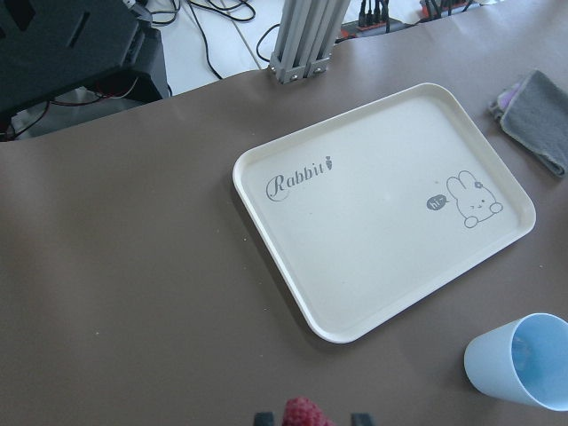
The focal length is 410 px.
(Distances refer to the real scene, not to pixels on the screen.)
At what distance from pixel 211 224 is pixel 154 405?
17.0 centimetres

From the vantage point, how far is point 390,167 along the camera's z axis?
479mm

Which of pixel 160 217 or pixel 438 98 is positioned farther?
pixel 438 98

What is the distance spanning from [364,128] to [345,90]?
0.183 feet

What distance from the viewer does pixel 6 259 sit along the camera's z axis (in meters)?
0.37

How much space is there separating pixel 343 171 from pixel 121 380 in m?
0.30

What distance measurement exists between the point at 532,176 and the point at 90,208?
0.51 meters

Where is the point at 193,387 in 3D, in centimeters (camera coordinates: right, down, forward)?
(-7.9, 14.9, 35.6)

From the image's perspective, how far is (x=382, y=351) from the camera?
397 millimetres

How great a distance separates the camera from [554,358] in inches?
14.61

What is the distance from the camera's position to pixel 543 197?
1.652 ft

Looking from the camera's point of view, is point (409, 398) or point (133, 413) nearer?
point (133, 413)

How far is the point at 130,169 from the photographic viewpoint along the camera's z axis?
1.384 ft

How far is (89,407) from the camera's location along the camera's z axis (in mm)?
337

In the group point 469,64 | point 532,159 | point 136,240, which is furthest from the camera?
point 469,64

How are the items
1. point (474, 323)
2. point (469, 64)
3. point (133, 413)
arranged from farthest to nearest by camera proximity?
point (469, 64)
point (474, 323)
point (133, 413)

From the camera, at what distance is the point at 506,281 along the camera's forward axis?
0.45m

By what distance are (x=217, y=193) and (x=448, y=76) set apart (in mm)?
354

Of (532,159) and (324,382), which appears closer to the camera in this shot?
(324,382)

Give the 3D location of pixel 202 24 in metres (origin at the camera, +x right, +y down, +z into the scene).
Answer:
(-0.128, -0.299, 0.645)

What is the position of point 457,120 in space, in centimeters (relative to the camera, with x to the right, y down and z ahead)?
(21.8, -12.0, 52.1)

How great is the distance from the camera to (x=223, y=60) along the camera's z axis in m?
0.63

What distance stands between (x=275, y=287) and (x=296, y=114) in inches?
8.12
